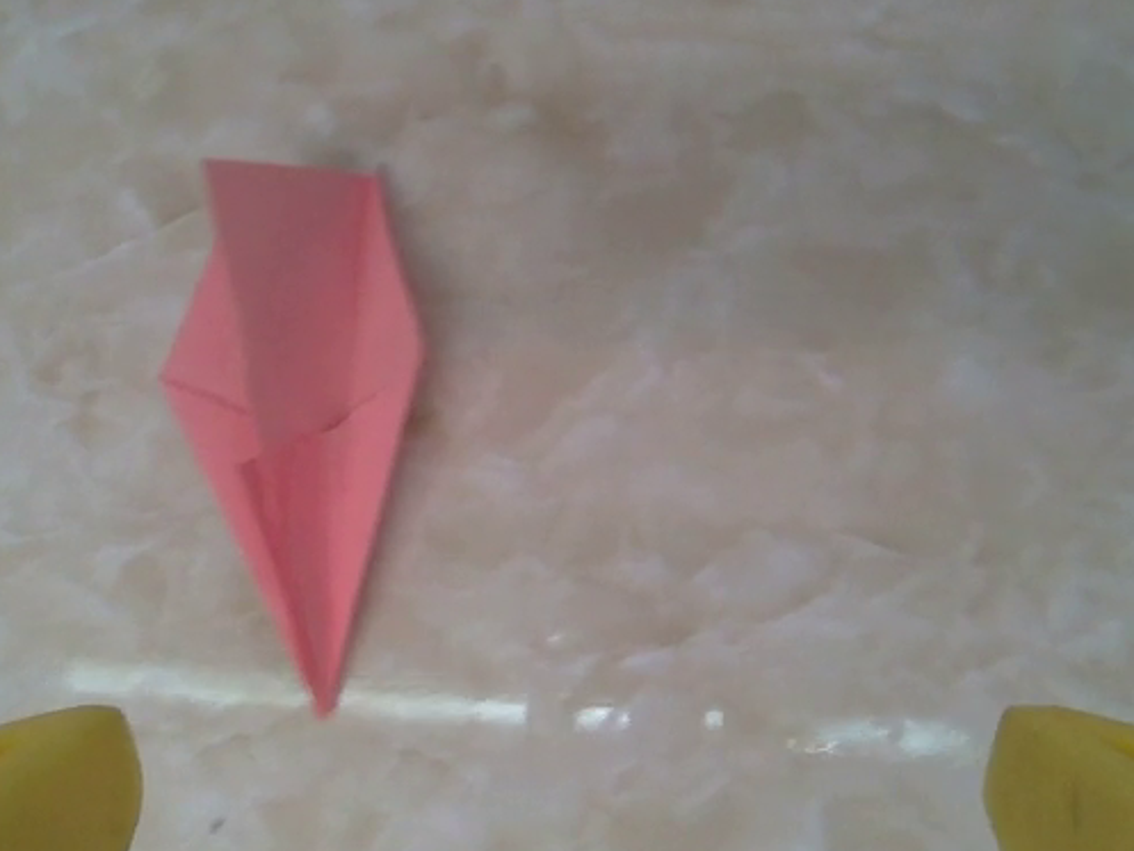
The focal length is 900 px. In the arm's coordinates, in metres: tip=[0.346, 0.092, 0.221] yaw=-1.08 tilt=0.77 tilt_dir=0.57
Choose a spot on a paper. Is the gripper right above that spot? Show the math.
Paper: pixel (288, 379)
Where the gripper would land: (611, 717)
Gap right in the image ≈ -0.111 m
Gap up in the image ≈ 0.114 m
Image right, in the arm's axes = (cos(yaw), sin(yaw)) = (cos(-1.08), sin(-1.08)) = (0.471, -0.882)
Image up, in the arm's axes = (-sin(yaw), cos(yaw)) = (0.882, 0.471)
Move = gap right × image right + gap up × image up = -0.111 × (0.471, -0.882) + 0.114 × (0.882, 0.471) = (0.048, 0.152) m
Goal = tip + move = (0.346, 0.092) + (0.048, 0.152) = (0.394, 0.244) m
Length of the move = √(0.048² + 0.152²) = 0.159 m
Lined up (within 0.02 m)? 0.159 ≥ 0.02, so no
